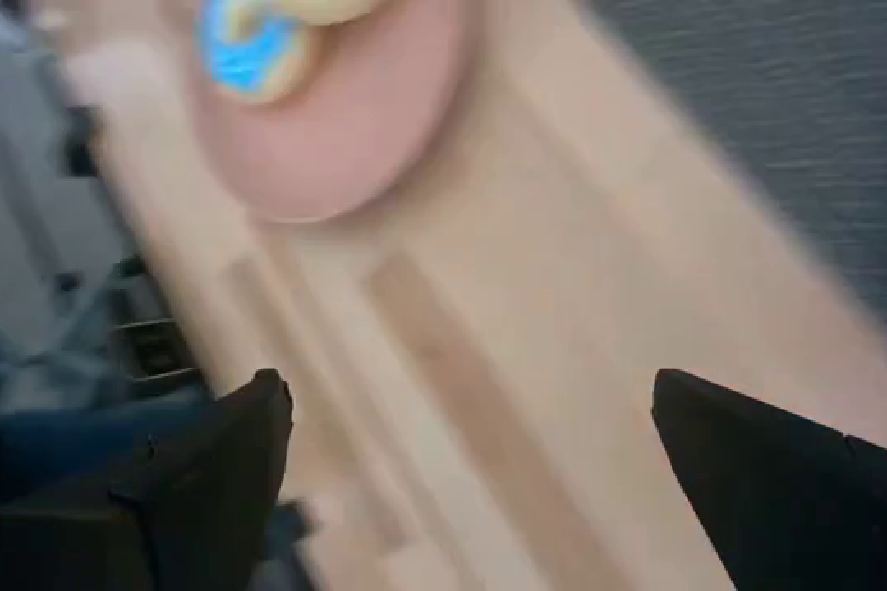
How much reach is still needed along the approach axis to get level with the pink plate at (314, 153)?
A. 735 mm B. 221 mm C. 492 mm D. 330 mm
B

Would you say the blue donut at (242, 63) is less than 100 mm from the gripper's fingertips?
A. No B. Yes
A

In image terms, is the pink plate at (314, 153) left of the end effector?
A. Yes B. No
A

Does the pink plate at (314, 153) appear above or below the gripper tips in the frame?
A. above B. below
A

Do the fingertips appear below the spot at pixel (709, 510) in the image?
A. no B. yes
A

